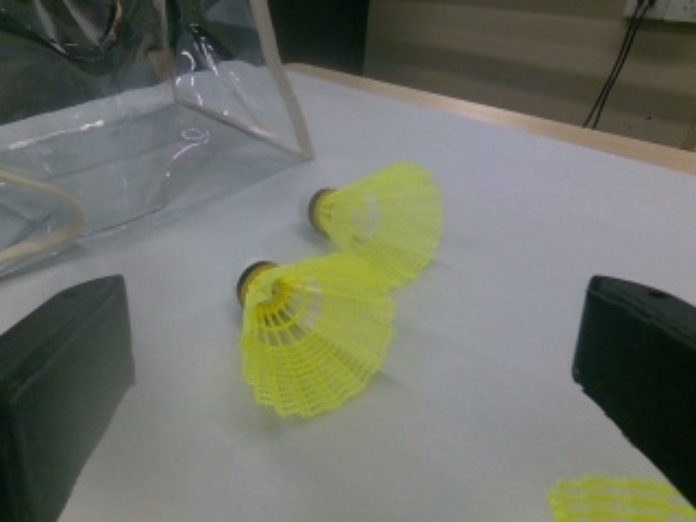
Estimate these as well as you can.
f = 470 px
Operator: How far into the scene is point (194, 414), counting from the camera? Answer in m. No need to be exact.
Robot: Around 0.18 m.
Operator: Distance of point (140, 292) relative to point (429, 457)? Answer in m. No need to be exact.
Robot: About 0.16 m, straight-line.
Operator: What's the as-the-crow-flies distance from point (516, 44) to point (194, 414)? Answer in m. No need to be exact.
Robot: Roughly 1.53 m in a straight line.
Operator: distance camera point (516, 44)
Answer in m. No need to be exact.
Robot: Approximately 1.43 m.
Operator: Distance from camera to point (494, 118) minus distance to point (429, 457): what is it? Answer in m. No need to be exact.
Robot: About 0.33 m further away.
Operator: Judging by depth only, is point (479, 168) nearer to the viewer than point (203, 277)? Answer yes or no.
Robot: No
